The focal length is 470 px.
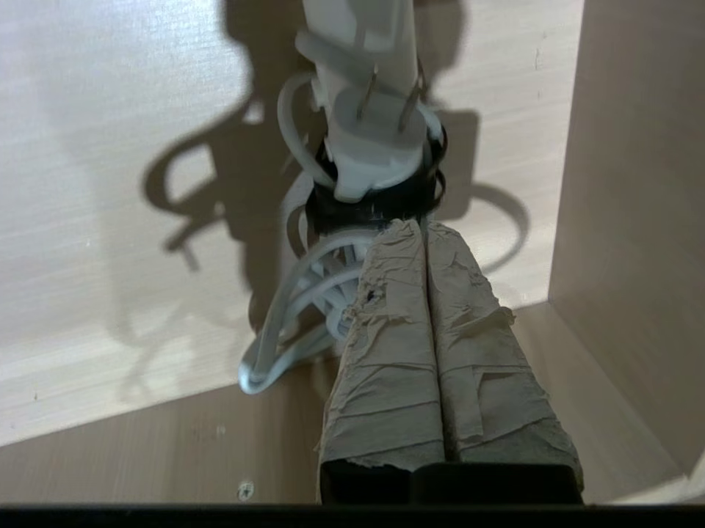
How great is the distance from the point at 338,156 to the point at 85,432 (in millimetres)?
215

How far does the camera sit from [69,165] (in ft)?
0.608

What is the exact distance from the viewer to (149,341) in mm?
239

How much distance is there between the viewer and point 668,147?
16.5 cm

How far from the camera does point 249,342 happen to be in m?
0.255

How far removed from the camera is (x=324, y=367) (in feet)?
0.898

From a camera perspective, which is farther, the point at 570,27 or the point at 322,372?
the point at 322,372

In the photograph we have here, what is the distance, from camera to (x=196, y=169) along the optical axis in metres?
0.197

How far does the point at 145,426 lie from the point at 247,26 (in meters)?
0.205

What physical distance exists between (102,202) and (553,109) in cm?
20.2

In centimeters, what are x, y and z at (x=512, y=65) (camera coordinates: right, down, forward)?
(6.9, -8.6, 20.1)

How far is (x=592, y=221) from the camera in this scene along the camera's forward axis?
223 mm

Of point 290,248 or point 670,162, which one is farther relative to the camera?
point 290,248

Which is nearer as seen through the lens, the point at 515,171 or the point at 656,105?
the point at 656,105

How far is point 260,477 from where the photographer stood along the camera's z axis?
0.228 meters

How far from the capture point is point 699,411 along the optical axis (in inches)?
7.04

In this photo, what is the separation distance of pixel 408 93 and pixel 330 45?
27 millimetres

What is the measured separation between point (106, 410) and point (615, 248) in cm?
27.0

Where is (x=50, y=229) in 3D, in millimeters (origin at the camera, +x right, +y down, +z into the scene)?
(-121, -14, 197)

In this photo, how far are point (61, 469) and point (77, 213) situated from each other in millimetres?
138

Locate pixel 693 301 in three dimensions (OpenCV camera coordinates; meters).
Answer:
(0.129, 0.014, 0.169)
